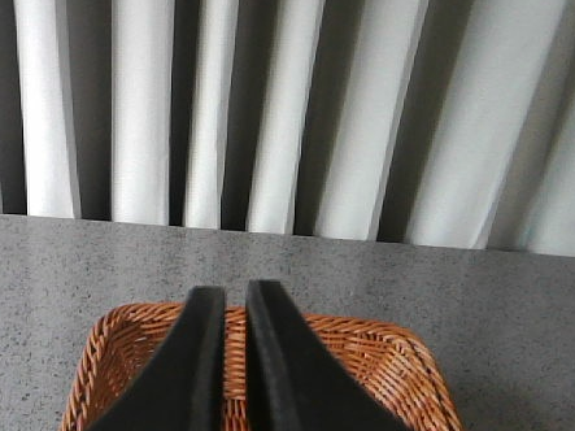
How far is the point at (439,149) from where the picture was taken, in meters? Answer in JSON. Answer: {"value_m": 0.682}
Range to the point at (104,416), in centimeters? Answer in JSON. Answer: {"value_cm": 7.2}
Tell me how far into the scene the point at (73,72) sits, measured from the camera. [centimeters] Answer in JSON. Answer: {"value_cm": 59.9}
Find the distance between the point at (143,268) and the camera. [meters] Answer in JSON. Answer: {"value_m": 0.620}
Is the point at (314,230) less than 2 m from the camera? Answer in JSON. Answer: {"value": true}
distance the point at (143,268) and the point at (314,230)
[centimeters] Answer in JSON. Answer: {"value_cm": 20.5}
